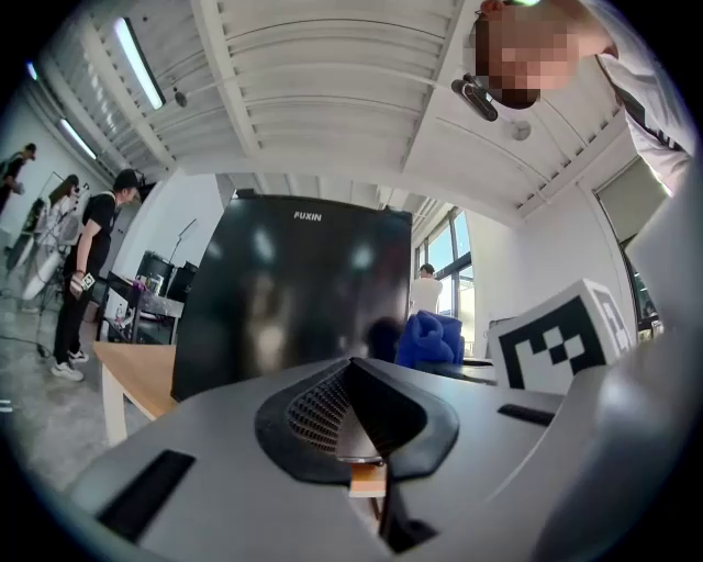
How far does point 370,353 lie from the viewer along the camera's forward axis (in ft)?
0.804

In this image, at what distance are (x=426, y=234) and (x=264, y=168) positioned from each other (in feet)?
19.018

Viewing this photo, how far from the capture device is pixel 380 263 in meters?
0.288

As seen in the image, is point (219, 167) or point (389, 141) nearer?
point (389, 141)

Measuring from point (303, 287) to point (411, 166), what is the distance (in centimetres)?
195.1

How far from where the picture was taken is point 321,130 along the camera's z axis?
1482 mm

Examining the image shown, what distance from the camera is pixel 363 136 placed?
1509 mm

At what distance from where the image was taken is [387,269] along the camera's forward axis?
0.939ft

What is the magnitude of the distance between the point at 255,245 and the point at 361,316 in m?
0.232

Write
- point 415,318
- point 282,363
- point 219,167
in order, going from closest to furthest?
point 415,318 → point 282,363 → point 219,167

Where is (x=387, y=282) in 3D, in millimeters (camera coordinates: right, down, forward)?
(66, 7, 280)

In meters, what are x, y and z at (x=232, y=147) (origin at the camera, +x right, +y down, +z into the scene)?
(-1.613, -1.828, 1.665)

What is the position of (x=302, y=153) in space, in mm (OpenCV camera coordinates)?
(-553, -1524, 1694)

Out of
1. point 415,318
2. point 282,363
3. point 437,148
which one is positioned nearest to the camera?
point 415,318

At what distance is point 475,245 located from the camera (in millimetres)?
2912

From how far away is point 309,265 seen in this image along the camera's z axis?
0.278 metres

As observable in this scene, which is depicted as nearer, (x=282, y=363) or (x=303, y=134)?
(x=282, y=363)

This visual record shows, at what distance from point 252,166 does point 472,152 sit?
2.694m

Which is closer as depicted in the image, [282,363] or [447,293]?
[282,363]

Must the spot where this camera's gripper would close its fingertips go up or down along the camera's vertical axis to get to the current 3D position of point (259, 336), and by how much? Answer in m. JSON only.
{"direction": "down", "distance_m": 0.040}

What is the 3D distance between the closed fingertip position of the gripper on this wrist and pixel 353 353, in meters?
0.148

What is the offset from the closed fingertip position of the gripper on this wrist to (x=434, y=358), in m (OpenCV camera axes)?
(0.087, 0.035, 0.052)

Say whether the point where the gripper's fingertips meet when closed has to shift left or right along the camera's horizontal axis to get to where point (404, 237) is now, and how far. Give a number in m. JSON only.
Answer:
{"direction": "right", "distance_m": 0.101}

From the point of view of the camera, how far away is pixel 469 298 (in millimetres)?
3374

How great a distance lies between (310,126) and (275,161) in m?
0.594

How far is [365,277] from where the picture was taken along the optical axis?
279 millimetres

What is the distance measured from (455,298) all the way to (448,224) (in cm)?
234.7
